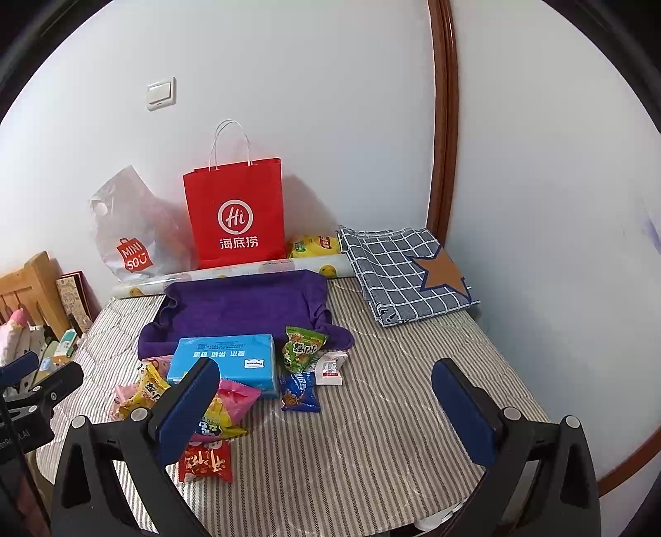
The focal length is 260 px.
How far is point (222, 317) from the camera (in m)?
0.477
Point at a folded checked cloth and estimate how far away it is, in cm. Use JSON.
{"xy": [407, 273], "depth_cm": 57.0}
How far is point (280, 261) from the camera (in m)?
0.585
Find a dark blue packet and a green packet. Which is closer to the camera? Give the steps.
Dark blue packet: at (300, 393), depth ~ 33.0 cm
Green packet: at (303, 349), depth ~ 36.6 cm
Depths: 33.0 < 36.6
Closer: dark blue packet
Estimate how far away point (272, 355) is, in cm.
33.9
